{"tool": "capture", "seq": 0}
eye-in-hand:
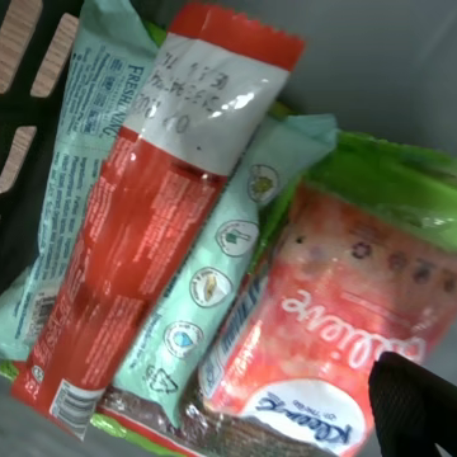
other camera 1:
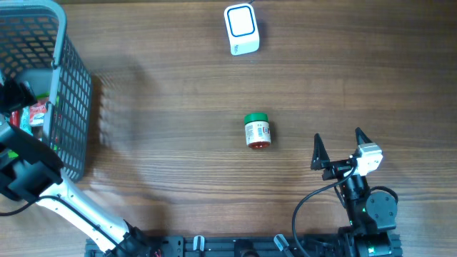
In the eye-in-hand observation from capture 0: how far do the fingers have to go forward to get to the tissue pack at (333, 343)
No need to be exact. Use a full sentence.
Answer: The forward distance from the fingertips along the approach axis to the tissue pack at (333, 343) is 2 cm.
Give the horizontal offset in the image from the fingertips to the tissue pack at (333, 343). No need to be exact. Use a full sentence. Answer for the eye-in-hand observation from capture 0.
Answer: In the left-right direction, the tissue pack at (333, 343) is displaced from the claw by 5 cm to the right.
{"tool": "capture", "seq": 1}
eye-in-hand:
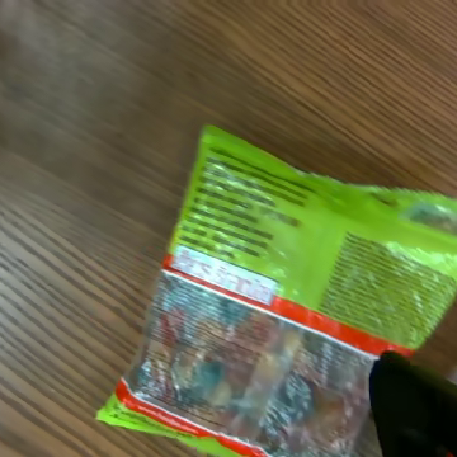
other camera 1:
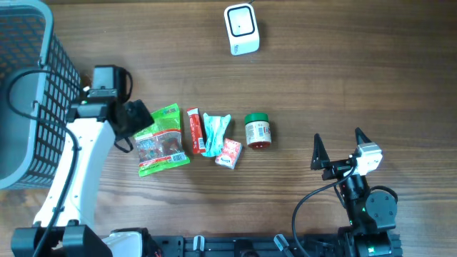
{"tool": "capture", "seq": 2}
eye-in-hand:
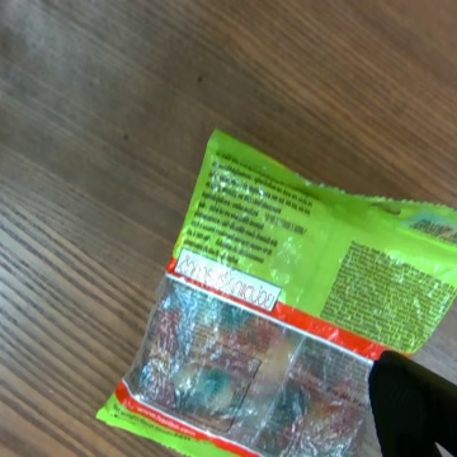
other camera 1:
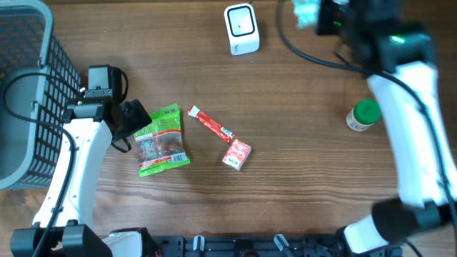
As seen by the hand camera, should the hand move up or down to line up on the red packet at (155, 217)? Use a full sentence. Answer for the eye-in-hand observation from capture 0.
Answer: As shown by the wrist cam, the gripper reaches the red packet at (155, 217) in aim by moving up.
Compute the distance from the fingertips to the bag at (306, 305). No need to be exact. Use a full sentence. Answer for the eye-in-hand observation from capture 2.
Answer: From the fingertips, the distance to the bag at (306, 305) comes to 11 cm.
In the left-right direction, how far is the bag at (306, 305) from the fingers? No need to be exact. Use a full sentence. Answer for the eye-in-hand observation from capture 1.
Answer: The left/right gap between the gripper fingers and the bag at (306, 305) measures 6 cm to the right.
